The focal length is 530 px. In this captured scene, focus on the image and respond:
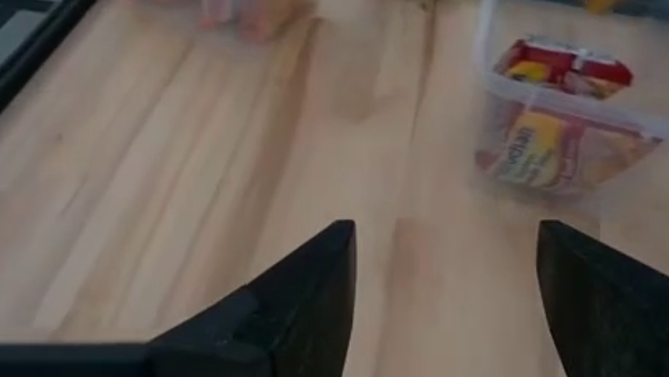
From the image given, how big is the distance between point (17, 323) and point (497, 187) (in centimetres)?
40.1

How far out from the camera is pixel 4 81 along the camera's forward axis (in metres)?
0.544

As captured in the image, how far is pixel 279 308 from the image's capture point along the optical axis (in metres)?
0.071

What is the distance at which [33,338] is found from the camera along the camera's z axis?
0.415 metres

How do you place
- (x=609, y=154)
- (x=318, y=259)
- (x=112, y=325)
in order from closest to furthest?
(x=318, y=259), (x=609, y=154), (x=112, y=325)

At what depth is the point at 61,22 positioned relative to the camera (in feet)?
1.973

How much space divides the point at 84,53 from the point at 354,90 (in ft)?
0.950

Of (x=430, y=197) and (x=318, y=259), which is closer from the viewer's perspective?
(x=318, y=259)

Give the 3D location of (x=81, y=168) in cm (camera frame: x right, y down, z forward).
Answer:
(-22.2, -1.9, 50.4)

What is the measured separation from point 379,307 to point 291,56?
307 millimetres

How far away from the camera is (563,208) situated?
476 millimetres

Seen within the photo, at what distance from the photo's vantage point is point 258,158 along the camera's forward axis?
1.678 feet

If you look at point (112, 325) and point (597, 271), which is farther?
point (112, 325)

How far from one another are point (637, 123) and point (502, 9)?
0.364 metres

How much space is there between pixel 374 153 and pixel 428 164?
54mm

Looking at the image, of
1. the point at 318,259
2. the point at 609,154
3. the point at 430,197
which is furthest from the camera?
the point at 430,197

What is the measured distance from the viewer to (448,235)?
18.19 inches

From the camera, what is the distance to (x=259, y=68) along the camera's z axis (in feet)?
1.915

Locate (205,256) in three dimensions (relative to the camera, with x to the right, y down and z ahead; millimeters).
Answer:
(-102, 54, 452)

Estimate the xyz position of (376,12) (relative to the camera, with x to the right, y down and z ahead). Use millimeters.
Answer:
(52, -218, 644)

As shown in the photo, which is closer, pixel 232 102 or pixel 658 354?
pixel 658 354

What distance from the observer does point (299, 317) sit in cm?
6.9

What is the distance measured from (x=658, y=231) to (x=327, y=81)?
36.4 cm
